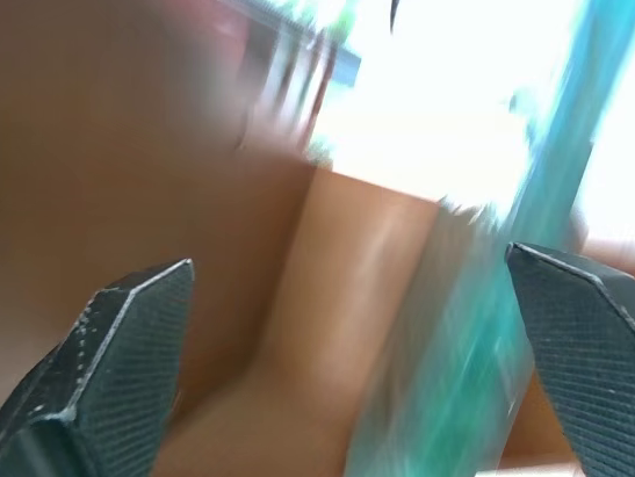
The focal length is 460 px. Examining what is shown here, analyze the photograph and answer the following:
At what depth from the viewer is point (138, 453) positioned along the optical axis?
75 millimetres

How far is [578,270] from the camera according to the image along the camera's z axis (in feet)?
0.27

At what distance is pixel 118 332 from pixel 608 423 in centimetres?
7.9

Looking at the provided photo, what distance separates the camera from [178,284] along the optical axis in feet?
0.31

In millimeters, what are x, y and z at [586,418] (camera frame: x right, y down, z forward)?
(47, 31, 79)

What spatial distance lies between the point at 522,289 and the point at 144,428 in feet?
0.26

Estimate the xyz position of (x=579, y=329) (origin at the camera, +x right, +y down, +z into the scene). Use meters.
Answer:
(0.046, 0.016, 0.080)

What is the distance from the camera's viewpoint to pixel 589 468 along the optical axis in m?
0.08

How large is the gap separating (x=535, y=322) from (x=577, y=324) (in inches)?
0.58

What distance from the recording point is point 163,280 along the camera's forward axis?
0.09 m

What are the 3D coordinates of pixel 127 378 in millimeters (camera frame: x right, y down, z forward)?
(-30, 22, 71)

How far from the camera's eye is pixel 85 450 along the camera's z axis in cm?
6.1

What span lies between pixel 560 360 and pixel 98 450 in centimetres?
8.0

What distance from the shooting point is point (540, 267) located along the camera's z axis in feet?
0.30

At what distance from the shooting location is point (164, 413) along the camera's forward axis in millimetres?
90

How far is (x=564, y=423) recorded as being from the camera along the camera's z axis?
8.6 centimetres
